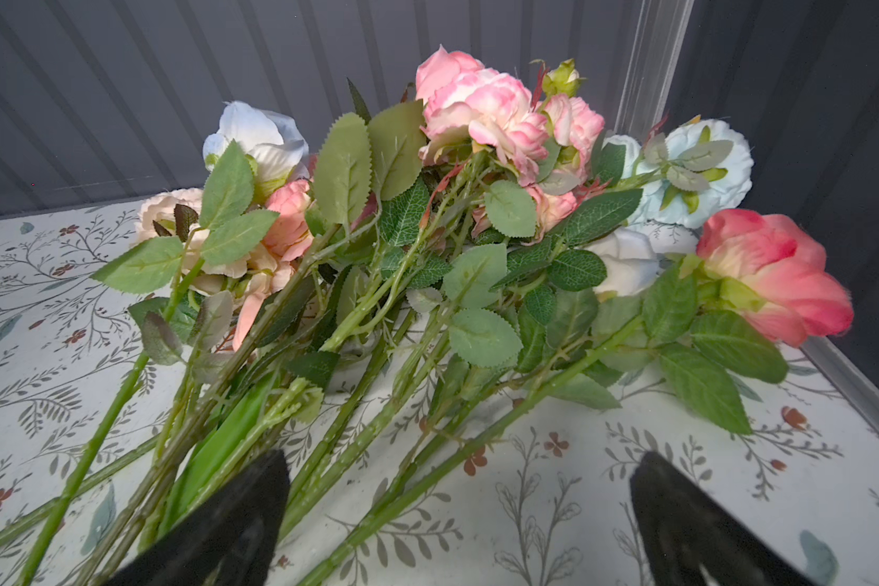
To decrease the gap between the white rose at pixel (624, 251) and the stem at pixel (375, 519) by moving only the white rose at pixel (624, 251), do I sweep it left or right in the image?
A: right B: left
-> B: left
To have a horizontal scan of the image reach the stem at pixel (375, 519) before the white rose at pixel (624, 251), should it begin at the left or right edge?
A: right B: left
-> B: left
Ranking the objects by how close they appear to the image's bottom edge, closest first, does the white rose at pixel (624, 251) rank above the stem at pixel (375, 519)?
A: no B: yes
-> A: no
